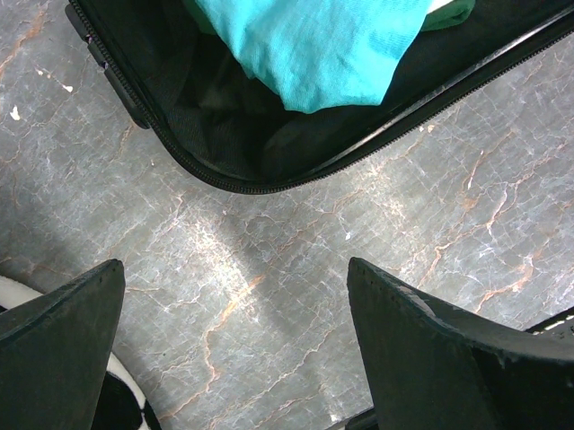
Which way should the end effector shift to line up with the teal cloth near x=321, y=48, left or right? right
how far do the fingers have to go forward to get to the teal cloth near x=321, y=48
(Unit: centimeters) about 10.6 centimeters
